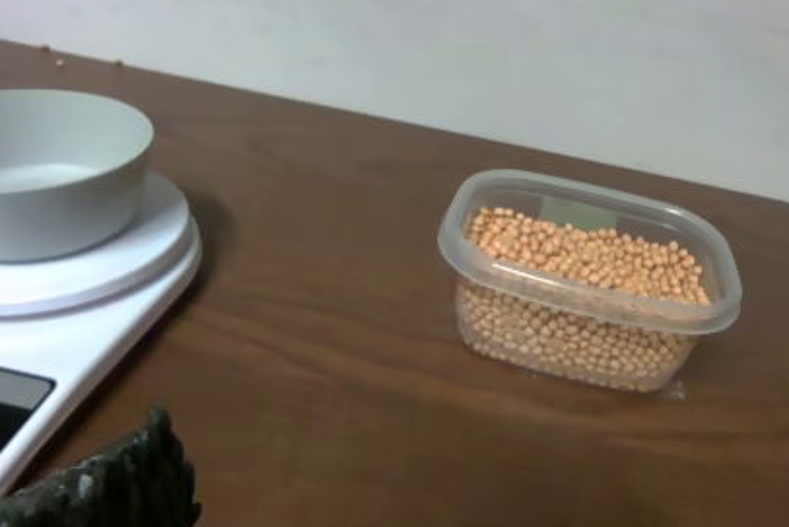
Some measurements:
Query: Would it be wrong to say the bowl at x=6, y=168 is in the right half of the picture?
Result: yes
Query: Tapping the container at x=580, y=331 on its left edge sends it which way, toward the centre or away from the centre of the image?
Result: away from the centre
